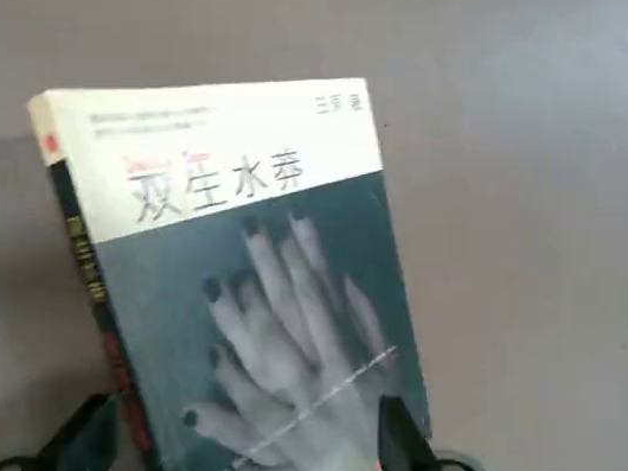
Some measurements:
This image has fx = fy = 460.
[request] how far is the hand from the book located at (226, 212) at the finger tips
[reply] 7.4cm.
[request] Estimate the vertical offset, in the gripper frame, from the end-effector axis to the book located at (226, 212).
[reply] Up by 6.3cm.
